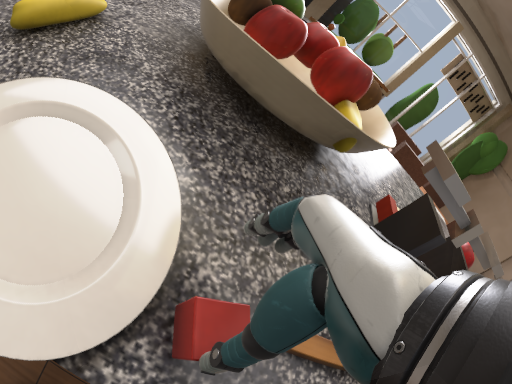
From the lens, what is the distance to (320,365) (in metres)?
0.257

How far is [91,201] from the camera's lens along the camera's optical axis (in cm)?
20.5

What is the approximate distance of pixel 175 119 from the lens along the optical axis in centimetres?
33.8

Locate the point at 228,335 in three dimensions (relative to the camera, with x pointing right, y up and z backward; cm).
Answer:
(-2.1, -11.0, -17.3)

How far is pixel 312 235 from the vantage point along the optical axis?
0.112 meters

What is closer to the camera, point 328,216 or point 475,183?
point 328,216

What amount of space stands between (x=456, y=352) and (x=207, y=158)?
329mm

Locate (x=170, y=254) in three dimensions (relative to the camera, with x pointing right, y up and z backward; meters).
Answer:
(-0.077, -0.056, -0.216)

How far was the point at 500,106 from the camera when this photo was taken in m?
2.642

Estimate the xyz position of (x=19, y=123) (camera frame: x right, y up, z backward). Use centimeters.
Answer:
(-25.3, 7.3, -18.3)

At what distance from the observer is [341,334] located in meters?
0.071

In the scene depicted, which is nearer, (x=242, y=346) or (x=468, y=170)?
(x=242, y=346)

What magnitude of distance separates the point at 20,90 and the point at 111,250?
220 millimetres

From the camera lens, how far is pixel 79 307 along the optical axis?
146 mm

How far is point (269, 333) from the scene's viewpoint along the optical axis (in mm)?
97

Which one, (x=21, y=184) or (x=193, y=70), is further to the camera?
(x=193, y=70)

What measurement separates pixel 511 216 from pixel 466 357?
358.1 cm

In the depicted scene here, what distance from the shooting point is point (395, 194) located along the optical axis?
30.17 inches

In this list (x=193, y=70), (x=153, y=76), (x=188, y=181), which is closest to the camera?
(x=188, y=181)

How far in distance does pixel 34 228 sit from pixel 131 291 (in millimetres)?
103

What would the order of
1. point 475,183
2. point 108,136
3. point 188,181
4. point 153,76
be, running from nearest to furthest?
point 108,136 < point 188,181 < point 153,76 < point 475,183

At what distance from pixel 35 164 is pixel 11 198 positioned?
44 millimetres

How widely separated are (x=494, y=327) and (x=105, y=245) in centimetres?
24.5
